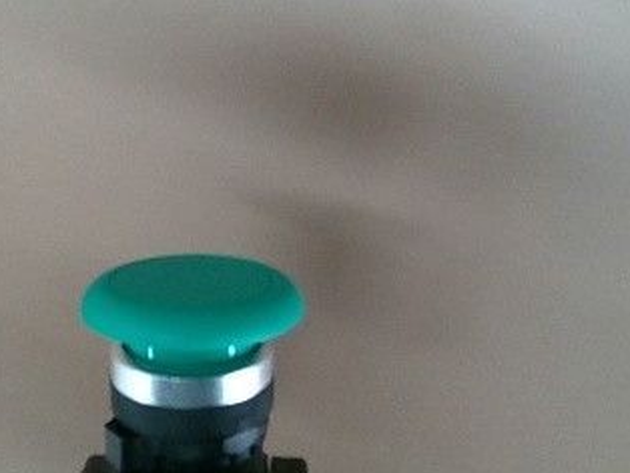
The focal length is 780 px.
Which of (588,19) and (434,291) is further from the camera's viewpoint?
(434,291)

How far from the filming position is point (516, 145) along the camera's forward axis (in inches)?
9.76

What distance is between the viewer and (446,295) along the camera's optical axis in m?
0.265

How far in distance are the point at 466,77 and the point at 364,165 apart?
0.137 feet

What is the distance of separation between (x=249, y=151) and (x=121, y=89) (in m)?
0.047

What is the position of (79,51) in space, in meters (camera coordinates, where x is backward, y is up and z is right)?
(-0.249, 0.061, -0.078)

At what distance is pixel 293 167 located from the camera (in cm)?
25.6

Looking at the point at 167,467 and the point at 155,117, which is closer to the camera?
the point at 167,467

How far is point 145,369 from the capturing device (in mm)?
130

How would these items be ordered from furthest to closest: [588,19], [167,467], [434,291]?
[434,291] → [588,19] → [167,467]

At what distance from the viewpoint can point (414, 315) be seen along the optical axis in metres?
0.269

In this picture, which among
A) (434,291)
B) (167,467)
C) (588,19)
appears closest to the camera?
(167,467)

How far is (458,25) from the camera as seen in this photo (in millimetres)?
238

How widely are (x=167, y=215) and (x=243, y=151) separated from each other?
0.117 ft

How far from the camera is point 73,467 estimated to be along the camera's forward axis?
30.2 centimetres

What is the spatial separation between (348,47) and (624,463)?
0.569ft

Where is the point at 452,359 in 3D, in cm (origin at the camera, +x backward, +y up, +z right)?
(-27.3, -4.2, 4.7)

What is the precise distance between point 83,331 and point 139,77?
0.098m

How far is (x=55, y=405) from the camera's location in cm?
29.4

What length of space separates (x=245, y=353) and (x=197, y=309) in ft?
0.037

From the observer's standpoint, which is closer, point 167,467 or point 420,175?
point 167,467

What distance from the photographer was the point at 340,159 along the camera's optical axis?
0.254 m

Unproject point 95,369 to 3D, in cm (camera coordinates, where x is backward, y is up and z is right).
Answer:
(-28.7, -5.0, -8.3)
